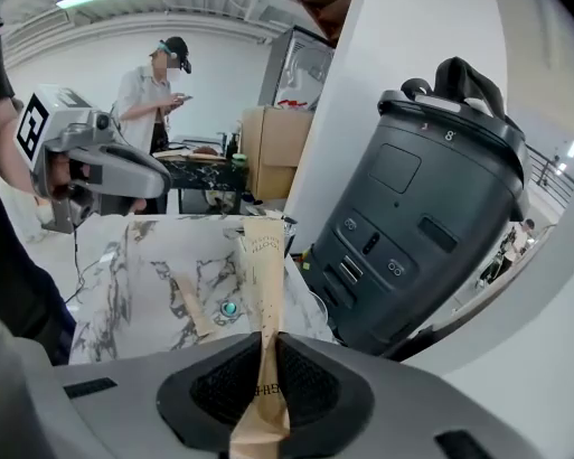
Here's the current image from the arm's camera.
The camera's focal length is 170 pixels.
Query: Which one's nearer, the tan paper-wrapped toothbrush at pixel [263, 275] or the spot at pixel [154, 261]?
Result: tan paper-wrapped toothbrush at pixel [263, 275]
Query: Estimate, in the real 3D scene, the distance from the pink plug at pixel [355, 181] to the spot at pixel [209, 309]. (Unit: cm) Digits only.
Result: no pink plug in this image
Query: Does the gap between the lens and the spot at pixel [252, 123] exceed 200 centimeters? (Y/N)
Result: N
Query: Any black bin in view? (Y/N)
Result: Y
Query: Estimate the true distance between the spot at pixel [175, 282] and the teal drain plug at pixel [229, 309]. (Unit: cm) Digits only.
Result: 18.9
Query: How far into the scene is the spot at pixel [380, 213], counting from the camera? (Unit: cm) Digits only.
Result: 52.9
